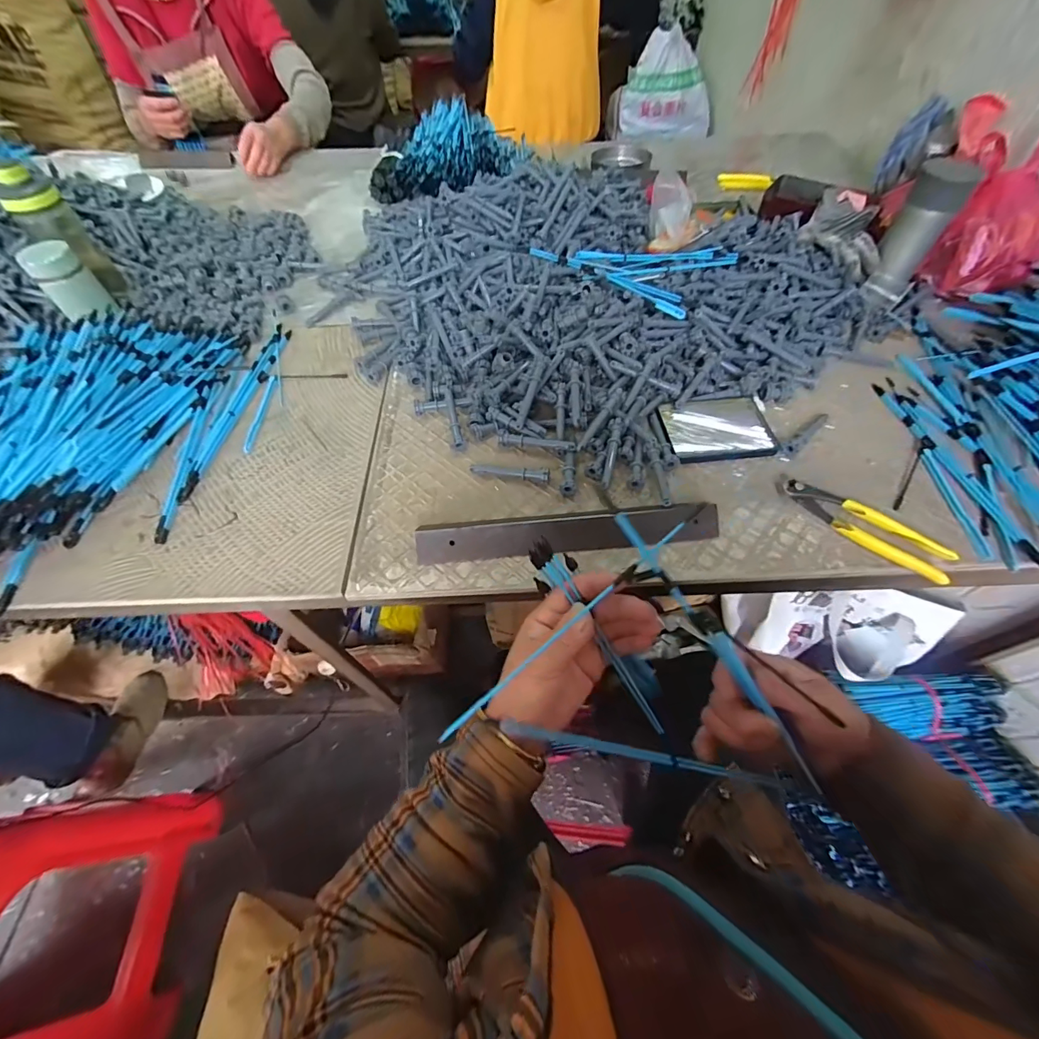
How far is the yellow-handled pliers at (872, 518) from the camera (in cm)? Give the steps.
Opposite edges: (782, 488), (951, 580)
Real span across the view ≈ 20.4 cm
Span in pixels = √((951 − 782)² + (580 − 488)²) = 192 px
Focal length ≈ 440 px
Depth = focal length × real span ÷ span in pixels = 440 × 20.4 ÷ 192 = 46.8 cm
